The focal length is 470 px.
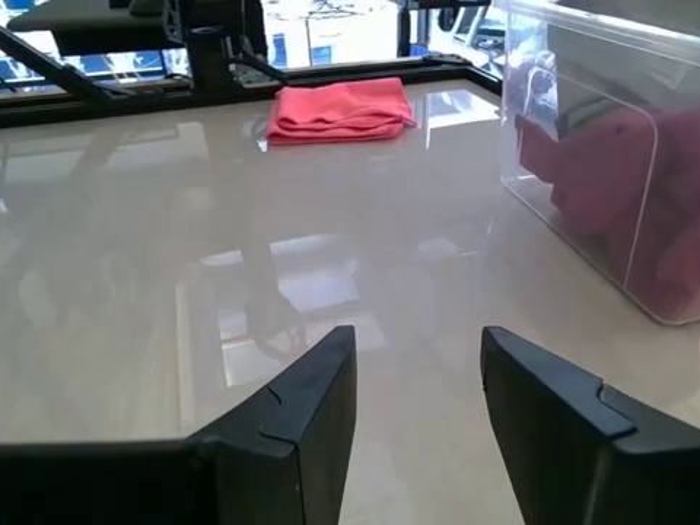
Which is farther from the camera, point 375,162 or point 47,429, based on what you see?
point 375,162

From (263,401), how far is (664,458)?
0.05 meters

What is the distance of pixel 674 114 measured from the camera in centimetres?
22.9

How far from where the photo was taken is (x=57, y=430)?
0.764 feet

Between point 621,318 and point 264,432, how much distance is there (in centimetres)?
27.8

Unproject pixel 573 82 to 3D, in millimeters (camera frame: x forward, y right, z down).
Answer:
(299, 143, -115)

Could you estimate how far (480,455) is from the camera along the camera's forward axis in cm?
21.2

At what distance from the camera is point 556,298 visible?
29.7 cm

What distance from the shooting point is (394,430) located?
22.5 centimetres

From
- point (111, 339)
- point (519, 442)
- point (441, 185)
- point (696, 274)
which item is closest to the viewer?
point (519, 442)

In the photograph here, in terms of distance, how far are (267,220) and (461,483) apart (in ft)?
0.82

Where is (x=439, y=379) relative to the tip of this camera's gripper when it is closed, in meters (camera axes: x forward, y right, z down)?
(0.140, 0.029, 0.042)

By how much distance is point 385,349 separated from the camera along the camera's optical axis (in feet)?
0.88

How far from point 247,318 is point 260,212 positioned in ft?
0.43

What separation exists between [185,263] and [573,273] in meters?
0.27

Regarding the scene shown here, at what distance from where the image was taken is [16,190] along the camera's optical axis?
17.50 inches

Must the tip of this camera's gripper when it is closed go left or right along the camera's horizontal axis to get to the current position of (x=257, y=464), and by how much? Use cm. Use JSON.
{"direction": "left", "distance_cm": 2.6}

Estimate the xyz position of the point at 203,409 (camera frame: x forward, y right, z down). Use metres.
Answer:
(0.239, -0.071, 0.071)

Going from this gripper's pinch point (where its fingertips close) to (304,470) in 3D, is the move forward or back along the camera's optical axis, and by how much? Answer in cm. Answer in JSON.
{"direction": "back", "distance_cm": 4.6}

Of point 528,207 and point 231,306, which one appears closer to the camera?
point 231,306

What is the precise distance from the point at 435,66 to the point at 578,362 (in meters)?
0.59

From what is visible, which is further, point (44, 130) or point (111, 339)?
point (44, 130)

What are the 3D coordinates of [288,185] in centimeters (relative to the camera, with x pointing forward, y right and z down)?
(43.6, -5.4, -6.8)

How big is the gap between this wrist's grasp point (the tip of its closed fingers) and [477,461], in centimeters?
12.9

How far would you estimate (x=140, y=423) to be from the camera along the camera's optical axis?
0.23 metres

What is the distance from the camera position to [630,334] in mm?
269

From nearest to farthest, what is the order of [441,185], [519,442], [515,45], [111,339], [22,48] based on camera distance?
[519,442]
[111,339]
[515,45]
[441,185]
[22,48]
